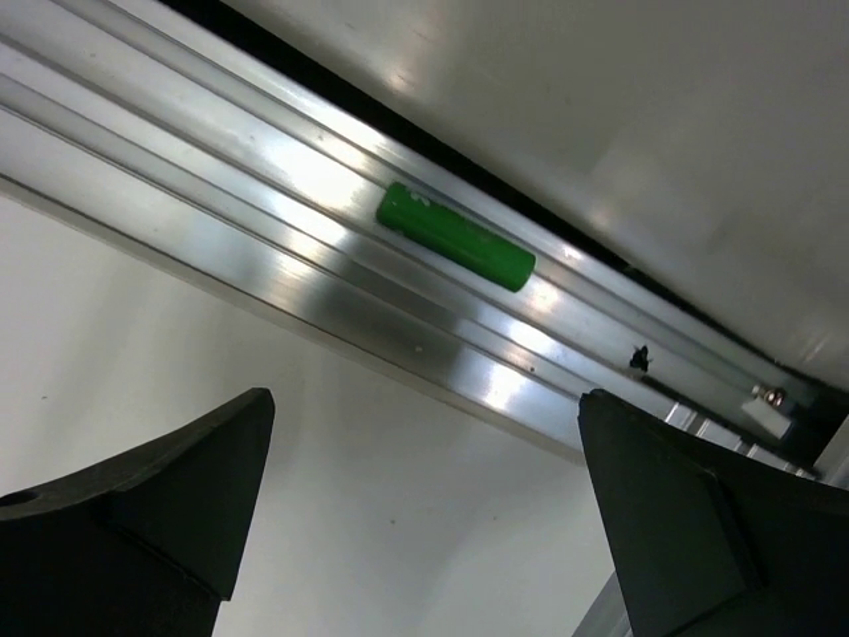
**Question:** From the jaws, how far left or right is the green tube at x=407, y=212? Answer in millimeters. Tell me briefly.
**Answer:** Something like 7 mm left.

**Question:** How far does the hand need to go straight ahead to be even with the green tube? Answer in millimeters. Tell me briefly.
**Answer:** 85 mm ahead.

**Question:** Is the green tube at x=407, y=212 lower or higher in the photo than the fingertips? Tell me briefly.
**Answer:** The green tube at x=407, y=212 is higher in the photo.

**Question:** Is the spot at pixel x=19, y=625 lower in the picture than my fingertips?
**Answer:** Yes.

